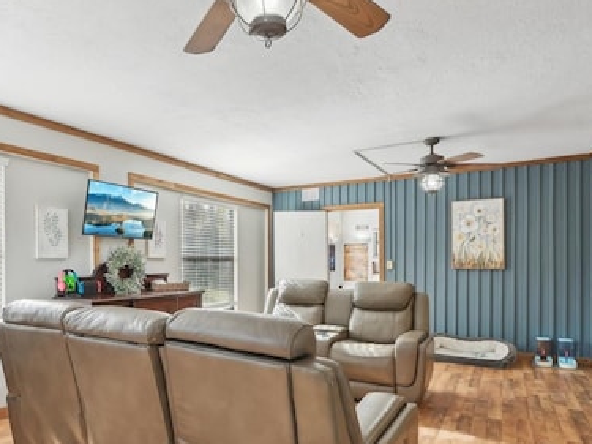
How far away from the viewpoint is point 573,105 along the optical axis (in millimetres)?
3913

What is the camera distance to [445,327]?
20.4 feet

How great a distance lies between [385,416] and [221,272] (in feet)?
15.3

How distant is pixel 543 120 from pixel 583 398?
2.48 metres

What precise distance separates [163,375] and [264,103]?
2.44 meters

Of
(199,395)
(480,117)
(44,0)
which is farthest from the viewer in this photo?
(480,117)

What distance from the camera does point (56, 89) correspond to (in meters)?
3.03

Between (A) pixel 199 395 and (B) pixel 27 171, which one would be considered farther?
(B) pixel 27 171

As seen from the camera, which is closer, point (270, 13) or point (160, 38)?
point (270, 13)

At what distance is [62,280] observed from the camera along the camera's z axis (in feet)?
11.5

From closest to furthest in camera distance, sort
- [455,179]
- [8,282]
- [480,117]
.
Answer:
[8,282]
[480,117]
[455,179]

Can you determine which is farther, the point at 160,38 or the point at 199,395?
the point at 160,38

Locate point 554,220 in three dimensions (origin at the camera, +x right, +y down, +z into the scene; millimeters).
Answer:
(3077, 11, 5808)

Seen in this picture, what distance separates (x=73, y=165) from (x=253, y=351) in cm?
322

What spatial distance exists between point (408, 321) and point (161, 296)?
7.84 feet

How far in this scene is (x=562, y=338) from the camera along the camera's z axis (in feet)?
18.3

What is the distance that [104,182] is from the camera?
4.06 m

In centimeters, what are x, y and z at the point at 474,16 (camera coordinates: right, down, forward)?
(87, -103, 244)

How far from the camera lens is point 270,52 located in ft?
8.81

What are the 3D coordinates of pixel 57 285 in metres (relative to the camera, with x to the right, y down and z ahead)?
(-2.09, 0.55, 3.51)

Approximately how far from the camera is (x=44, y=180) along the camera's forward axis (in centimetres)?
359

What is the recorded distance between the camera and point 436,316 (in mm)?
6330

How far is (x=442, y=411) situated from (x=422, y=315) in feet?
2.89
